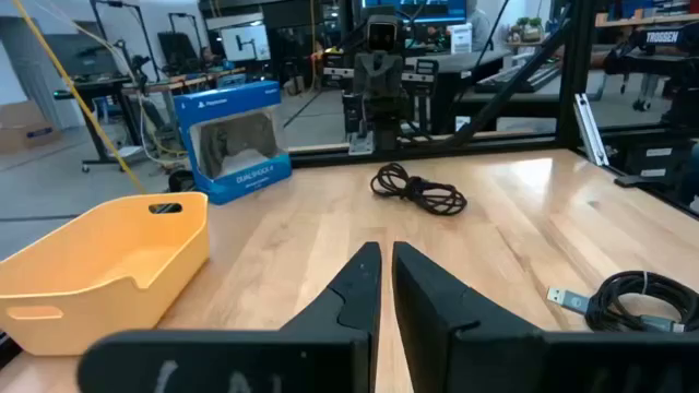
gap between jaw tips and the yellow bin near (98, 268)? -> Close to 17.4in.
